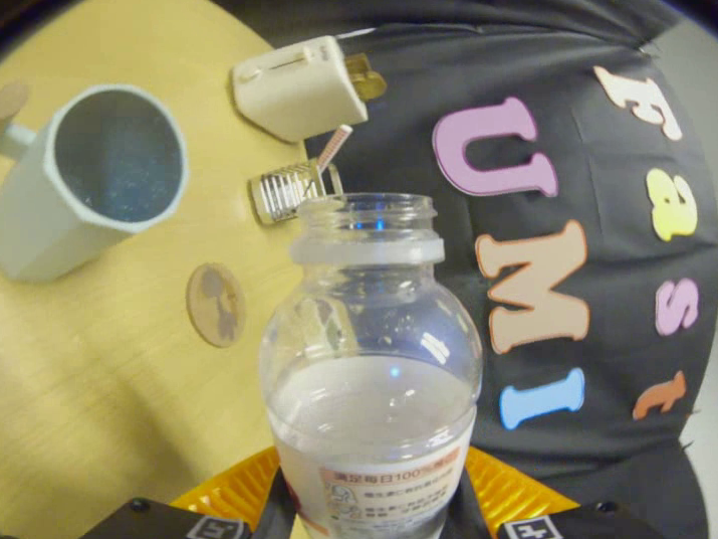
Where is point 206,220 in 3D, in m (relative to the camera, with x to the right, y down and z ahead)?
(-0.157, -0.062, 0.313)

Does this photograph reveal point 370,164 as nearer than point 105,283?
No

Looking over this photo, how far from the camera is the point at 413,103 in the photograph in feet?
2.54

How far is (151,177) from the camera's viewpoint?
13.4cm

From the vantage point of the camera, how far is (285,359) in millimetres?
85

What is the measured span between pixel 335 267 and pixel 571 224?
2.834 feet

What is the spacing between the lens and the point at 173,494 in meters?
0.15

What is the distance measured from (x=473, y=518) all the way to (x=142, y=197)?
20.1cm

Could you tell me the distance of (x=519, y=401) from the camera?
785 mm

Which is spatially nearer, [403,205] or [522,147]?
[403,205]

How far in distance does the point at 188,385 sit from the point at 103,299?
0.343 feet

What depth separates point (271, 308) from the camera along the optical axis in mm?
380

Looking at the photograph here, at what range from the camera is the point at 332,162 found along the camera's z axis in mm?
825

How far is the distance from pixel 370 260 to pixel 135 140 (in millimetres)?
147

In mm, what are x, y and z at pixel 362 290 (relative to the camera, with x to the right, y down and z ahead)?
(1, 6, 86)

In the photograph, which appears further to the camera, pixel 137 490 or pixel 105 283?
pixel 105 283

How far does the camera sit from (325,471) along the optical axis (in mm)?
73
